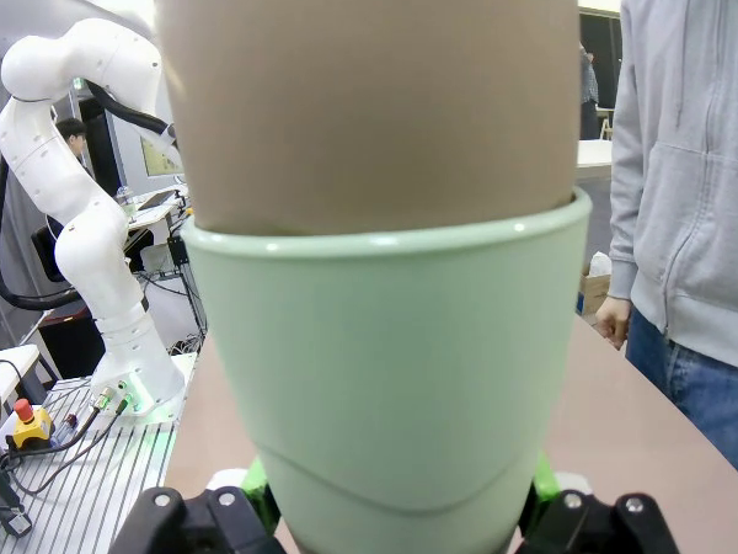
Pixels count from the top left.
Quick one: depth of the point at <657, 65>, in cm? Number only. Answer: 44.4
I'd like to know the distance between the point at <668, 320> and the point at <471, 395>. [cm] Number only. Answer: 62.1
Estimate the distance from the camera to the point at <543, 513>. [cm] Number only. Answer: 9.0
